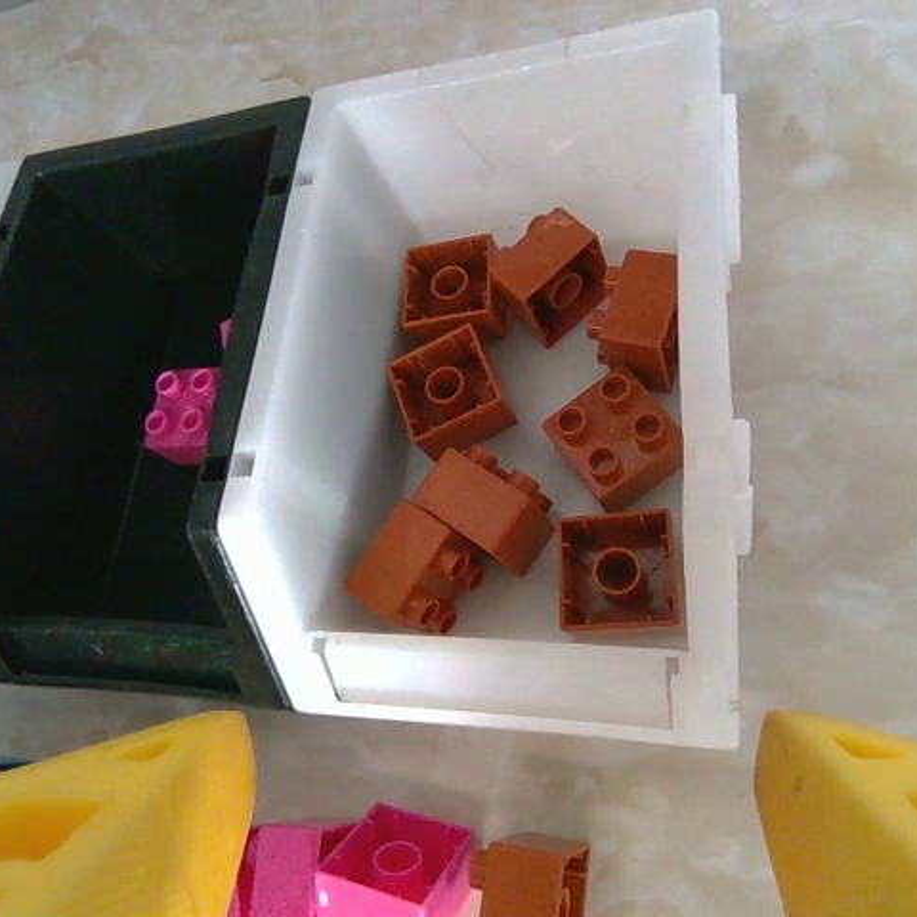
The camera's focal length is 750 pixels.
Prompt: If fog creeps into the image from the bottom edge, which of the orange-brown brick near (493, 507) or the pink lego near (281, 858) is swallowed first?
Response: The pink lego.

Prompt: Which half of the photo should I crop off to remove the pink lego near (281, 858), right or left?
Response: Left.

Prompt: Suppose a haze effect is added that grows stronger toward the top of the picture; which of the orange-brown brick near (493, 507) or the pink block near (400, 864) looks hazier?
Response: The orange-brown brick.

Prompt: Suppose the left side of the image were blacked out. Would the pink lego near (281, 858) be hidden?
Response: Yes.

